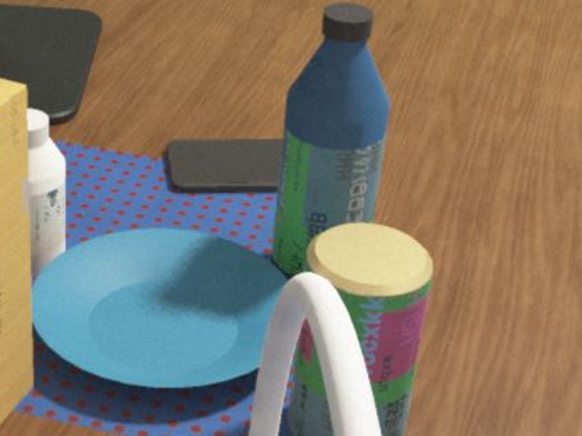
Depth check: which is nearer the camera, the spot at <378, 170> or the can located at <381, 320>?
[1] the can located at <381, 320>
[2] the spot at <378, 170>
[1]

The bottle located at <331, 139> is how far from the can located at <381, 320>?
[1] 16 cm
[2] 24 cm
[1]

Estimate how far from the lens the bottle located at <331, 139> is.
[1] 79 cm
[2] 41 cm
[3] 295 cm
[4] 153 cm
[1]

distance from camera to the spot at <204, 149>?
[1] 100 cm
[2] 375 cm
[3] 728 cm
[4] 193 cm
[1]

